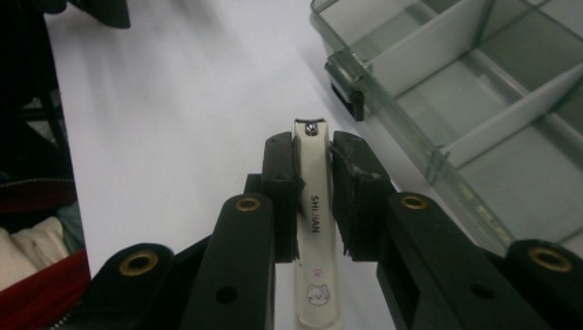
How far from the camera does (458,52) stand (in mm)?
153

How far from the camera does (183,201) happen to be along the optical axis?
0.609ft

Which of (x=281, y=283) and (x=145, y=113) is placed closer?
(x=281, y=283)

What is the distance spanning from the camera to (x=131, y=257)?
59 millimetres

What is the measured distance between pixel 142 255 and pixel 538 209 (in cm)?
15.1

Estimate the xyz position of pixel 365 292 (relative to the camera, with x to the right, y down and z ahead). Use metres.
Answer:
(0.034, 0.058, 0.137)

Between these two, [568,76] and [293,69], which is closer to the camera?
[568,76]

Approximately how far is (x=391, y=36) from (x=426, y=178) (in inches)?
3.51

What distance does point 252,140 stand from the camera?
18.4cm

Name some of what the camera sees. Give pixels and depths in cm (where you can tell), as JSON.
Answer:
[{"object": "clear compartment box", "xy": [442, 90]}, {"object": "white nail clipper", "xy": [312, 227], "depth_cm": 9.8}]

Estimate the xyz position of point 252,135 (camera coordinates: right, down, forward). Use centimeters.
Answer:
(-2.3, -1.9, 18.5)

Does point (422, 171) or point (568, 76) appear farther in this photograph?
point (422, 171)

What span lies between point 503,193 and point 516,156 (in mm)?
19

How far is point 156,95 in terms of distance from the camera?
225 millimetres

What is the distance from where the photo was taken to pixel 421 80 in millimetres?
160

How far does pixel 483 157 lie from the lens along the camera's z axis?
0.456 feet

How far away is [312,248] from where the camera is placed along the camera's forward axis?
9.6cm

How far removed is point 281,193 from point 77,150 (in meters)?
0.23
